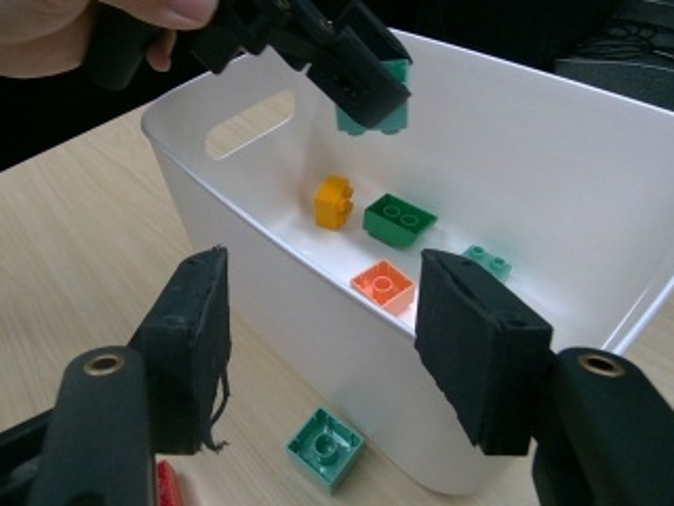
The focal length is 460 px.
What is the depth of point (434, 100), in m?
0.309
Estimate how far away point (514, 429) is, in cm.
7.3
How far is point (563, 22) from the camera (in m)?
1.607
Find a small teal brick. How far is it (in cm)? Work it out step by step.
Position in the image: (325, 448)
Edges: (302, 429), (351, 468)
Size in the image = sqrt((351 - 302)^2 + (468 - 429)^2) = 63 px
Real size ≈ 3.4 cm
Distance from the camera = focal length * real size / size in the image = 460 * 3.4 / 63 = 24.8 cm
